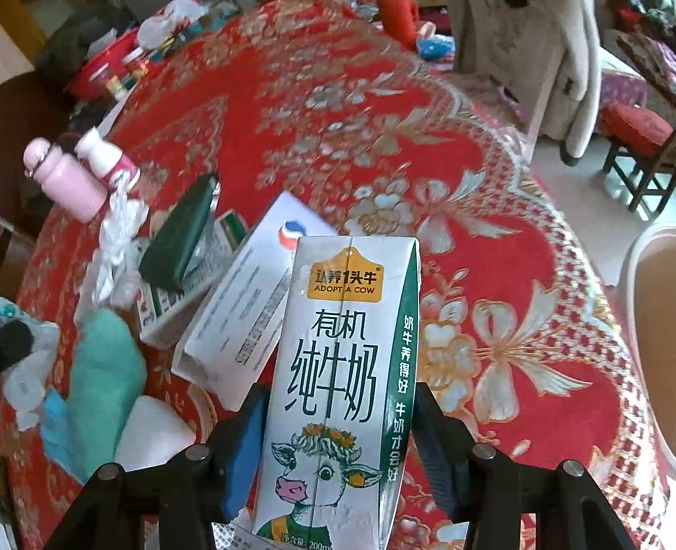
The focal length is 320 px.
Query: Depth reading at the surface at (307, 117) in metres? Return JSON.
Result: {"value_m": 0.309}
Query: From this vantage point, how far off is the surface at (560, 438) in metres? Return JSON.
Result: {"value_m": 0.116}
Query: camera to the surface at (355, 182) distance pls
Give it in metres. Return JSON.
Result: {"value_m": 0.237}
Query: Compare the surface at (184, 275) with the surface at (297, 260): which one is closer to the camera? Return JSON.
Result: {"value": "surface at (297, 260)"}
